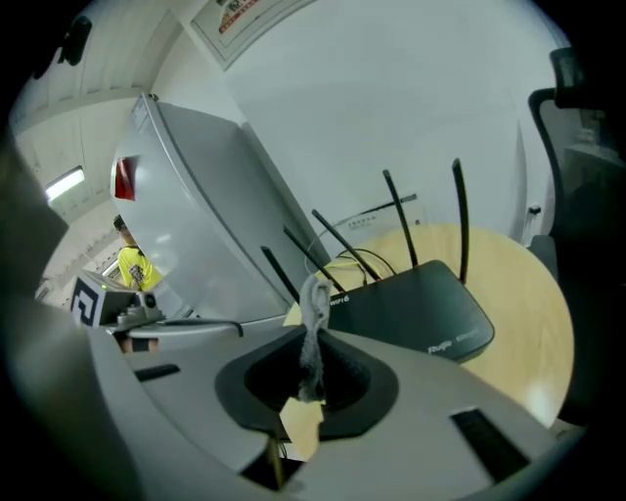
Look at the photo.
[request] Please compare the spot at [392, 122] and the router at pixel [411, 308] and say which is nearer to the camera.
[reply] router at pixel [411, 308]
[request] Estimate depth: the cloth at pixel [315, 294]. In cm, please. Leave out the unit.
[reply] 12.0
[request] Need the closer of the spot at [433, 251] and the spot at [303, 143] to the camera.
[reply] spot at [433, 251]
